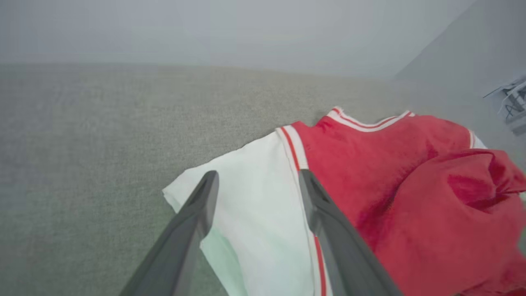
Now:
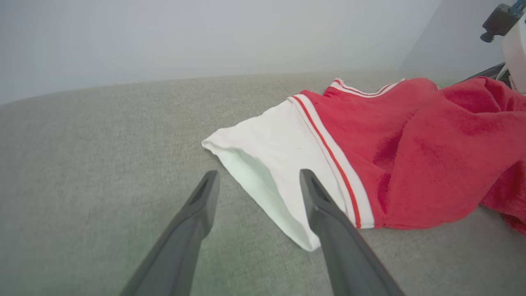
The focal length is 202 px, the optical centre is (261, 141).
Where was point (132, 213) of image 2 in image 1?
[71, 285]
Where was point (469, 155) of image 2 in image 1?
[452, 266]
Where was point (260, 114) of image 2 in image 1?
[241, 146]
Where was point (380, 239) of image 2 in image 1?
out of view
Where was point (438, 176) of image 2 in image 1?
[414, 280]
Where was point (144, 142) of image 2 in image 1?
[90, 178]
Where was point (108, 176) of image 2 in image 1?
[42, 228]
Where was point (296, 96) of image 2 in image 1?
[286, 128]
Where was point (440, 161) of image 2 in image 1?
[421, 265]
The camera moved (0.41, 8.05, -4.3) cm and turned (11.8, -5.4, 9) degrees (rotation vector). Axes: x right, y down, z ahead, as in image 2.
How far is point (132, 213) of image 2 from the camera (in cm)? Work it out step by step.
Same point in image 1: (71, 285)
Lens distortion: too large to triangulate
Depth by eye ≈ 15.3 cm
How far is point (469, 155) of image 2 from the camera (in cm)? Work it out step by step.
Same point in image 1: (452, 266)
Lens distortion: too large to triangulate
Depth by eye ≈ 14.7 cm
